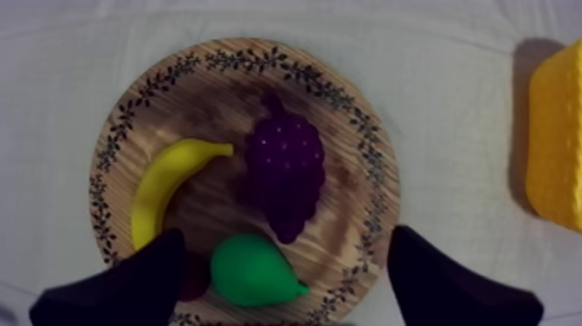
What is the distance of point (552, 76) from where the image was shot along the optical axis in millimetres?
265

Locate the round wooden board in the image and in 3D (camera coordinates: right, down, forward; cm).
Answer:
[372, 146], at (6.6, -1.6, 30.4)

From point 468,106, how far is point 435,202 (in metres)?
0.109

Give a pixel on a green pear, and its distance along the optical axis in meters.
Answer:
(251, 270), 0.259 meters

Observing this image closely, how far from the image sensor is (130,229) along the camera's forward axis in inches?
11.67

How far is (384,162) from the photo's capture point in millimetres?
304

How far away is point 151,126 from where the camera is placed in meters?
0.297

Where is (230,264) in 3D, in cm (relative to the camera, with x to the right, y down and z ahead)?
(-5.7, 8.1, 25.9)

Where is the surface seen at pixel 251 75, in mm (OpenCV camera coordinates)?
(-45, -81, 299)

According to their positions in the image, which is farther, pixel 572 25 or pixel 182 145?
pixel 572 25

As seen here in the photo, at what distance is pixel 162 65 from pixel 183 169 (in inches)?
4.11

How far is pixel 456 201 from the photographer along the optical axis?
0.323 m

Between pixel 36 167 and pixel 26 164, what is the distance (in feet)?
0.061

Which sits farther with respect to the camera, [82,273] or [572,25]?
[572,25]

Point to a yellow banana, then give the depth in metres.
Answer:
[169, 179], 0.275 metres

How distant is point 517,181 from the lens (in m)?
0.329

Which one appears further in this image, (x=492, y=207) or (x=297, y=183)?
(x=492, y=207)

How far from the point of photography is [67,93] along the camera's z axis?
29.4cm

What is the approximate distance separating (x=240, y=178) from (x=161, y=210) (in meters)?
0.079

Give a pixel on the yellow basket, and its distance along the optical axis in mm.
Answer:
[555, 146], 261 mm

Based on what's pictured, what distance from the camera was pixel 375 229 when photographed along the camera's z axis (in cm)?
30.6
